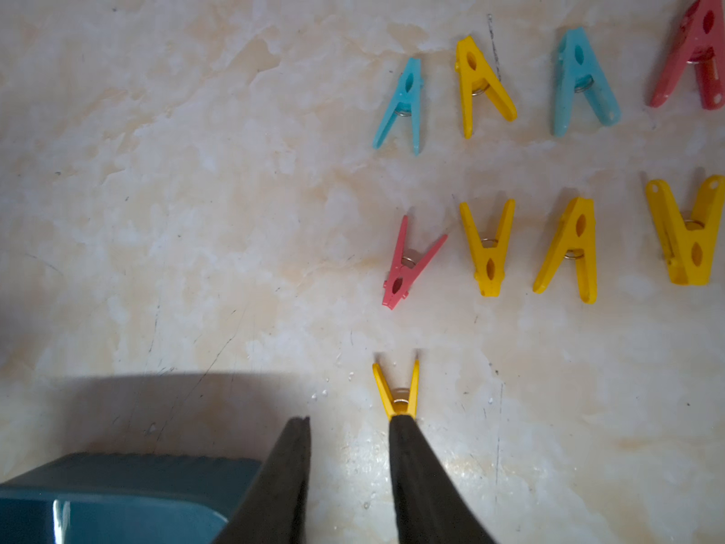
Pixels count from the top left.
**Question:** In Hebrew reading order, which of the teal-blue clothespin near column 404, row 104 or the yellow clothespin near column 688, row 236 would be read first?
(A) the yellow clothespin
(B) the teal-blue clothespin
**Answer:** A

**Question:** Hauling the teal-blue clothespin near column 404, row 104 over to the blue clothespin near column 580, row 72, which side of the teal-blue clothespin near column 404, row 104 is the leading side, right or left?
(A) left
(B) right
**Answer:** B

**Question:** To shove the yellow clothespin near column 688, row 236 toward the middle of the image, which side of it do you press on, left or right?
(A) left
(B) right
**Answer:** B

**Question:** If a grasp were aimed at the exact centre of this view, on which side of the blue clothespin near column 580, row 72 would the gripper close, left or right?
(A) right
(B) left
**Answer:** B

